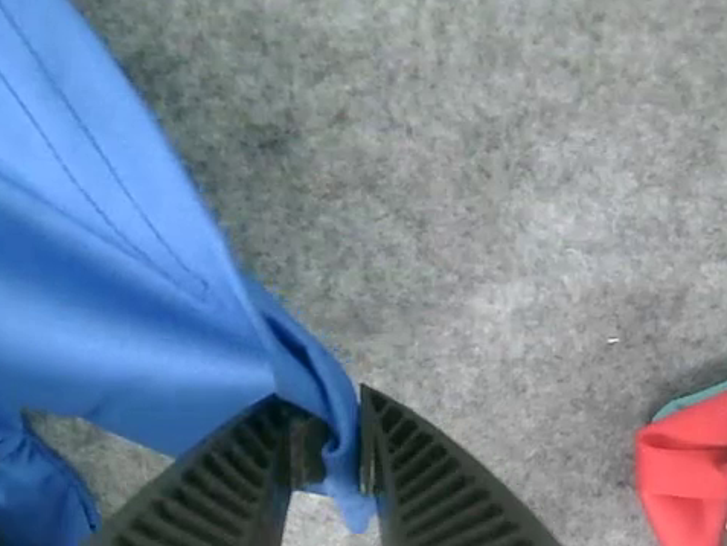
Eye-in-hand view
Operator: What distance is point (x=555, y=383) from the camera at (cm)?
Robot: 19.2
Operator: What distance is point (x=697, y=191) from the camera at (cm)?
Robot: 17.6
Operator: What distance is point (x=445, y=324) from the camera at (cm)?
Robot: 18.4
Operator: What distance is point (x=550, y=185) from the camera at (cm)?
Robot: 17.4
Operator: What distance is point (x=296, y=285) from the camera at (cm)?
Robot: 18.1
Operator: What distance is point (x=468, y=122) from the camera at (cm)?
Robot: 17.0
